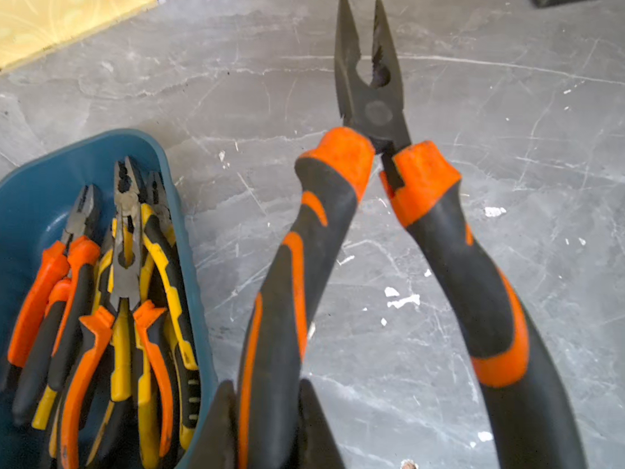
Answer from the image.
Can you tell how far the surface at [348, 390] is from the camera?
The surface at [348, 390] sits about 27.6 cm away.

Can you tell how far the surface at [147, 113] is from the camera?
The surface at [147, 113] sits about 37.4 cm away.

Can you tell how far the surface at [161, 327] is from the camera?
The surface at [161, 327] sits about 25.1 cm away.

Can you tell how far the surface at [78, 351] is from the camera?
The surface at [78, 351] sits about 24.8 cm away.

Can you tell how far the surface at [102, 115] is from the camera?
The surface at [102, 115] sits about 37.7 cm away.

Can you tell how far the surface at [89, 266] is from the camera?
The surface at [89, 266] sits about 27.4 cm away.

